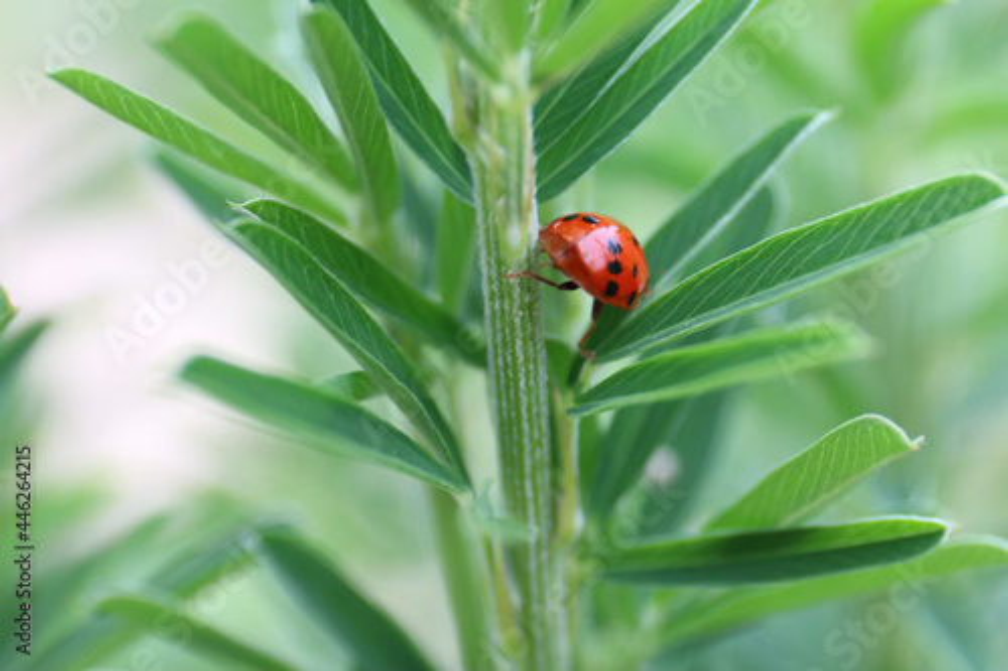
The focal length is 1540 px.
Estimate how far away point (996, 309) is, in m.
0.13
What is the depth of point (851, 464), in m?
0.08
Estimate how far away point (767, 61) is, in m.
0.13
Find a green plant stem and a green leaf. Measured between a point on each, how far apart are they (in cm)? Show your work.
Green plant stem: at (521, 351), depth ≈ 8.2 cm
Green leaf: at (773, 555), depth ≈ 8.7 cm
Difference in the image plane ≈ 1.8 cm
Depth difference = 8.7 − 8.2 = 0.5 cm
Total distance = √(difference in the image plane² + depth difference²) = √(1.8² + 0.5²) = 1.9 cm
